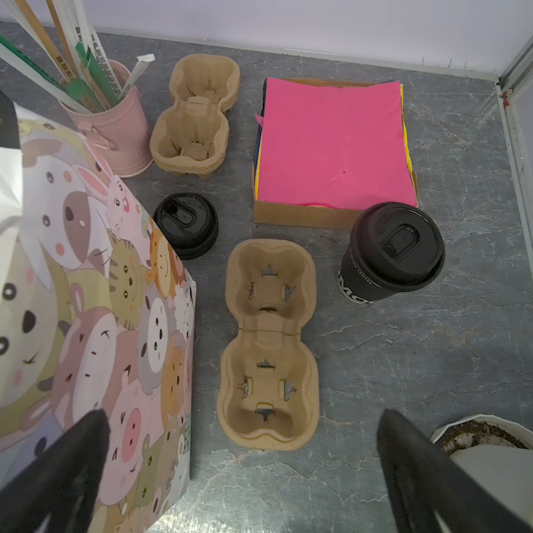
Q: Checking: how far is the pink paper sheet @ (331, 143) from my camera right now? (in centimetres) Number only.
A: 42.6
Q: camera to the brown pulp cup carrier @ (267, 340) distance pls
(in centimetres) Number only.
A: 33.4
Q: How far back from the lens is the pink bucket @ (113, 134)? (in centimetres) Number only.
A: 39.2
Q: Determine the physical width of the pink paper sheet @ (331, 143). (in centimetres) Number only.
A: 19.9
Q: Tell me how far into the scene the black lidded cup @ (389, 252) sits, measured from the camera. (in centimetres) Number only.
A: 29.0
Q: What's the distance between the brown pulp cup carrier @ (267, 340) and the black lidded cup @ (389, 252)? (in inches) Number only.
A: 6.0
